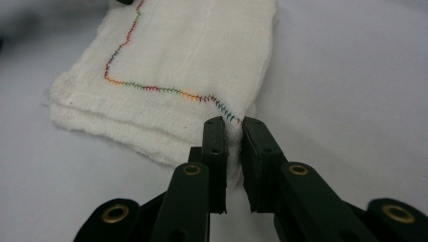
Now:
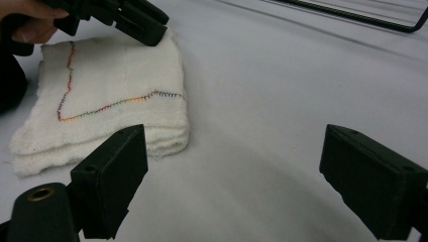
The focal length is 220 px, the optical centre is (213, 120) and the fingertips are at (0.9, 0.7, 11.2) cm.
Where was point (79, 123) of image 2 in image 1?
[121, 93]
